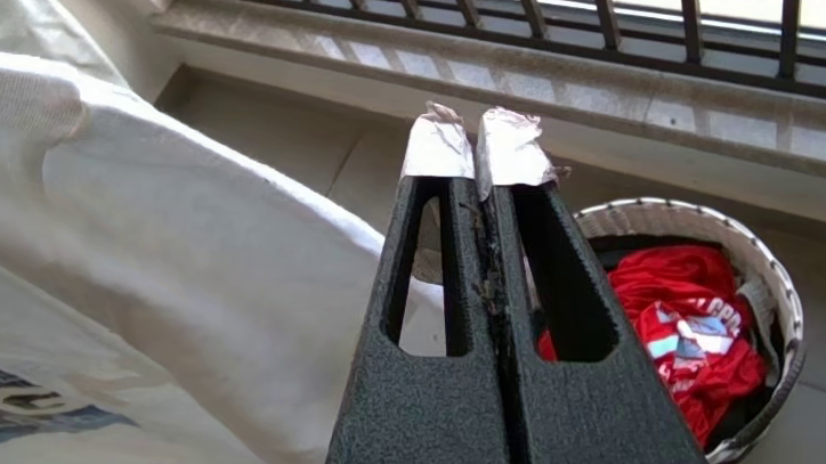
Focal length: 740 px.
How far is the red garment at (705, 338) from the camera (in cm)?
92.6
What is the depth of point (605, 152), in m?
1.26
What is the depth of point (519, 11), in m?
1.26
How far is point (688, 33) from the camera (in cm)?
105.1
